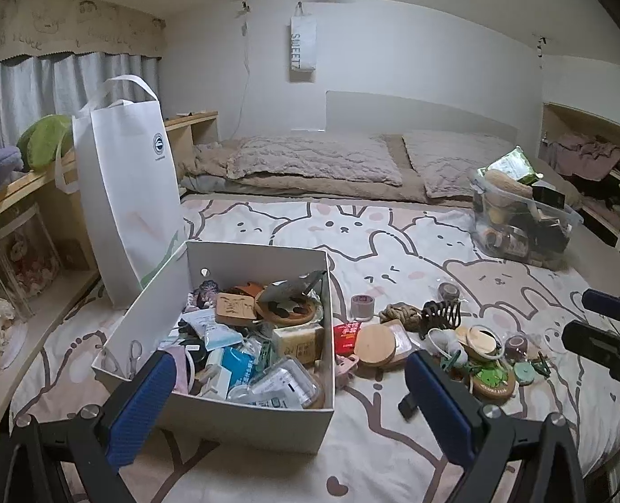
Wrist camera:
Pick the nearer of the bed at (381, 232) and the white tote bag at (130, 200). The white tote bag is nearer.
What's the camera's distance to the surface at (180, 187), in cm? It's roughly 100.5 centimetres from the lens.
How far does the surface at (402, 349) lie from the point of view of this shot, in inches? About 15.3 inches from the camera.
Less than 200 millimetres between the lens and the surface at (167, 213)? no
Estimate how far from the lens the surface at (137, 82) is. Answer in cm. Roughly 39.2 centimetres from the viewpoint.
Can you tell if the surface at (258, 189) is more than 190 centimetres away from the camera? no
